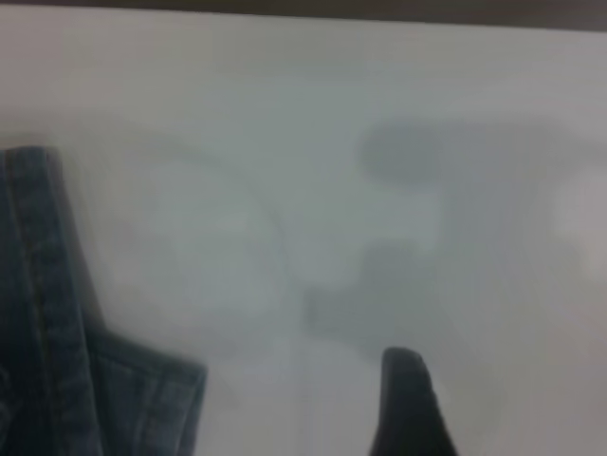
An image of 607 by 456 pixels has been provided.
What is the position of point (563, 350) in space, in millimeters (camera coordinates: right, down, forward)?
(133, 58, 292)

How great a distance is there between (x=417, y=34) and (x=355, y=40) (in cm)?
3.2

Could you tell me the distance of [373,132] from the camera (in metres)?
0.294

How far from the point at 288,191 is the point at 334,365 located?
91 millimetres

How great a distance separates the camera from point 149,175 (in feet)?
0.970

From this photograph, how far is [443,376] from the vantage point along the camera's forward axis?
0.960ft

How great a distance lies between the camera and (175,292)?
0.968 ft

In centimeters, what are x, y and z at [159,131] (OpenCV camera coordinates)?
(-7.1, -5.2, 29.6)

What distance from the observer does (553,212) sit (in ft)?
0.957

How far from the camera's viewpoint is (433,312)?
0.960 ft

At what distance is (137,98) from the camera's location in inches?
11.66

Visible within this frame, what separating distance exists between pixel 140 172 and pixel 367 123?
0.118 m

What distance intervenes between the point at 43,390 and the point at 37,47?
0.171m

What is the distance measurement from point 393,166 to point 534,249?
0.269ft

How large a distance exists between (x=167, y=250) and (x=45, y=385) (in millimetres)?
84

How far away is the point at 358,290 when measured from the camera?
29.3 centimetres

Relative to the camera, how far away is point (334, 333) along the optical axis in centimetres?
29.4

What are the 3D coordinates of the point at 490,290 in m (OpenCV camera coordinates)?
(0.097, 0.029, 0.292)
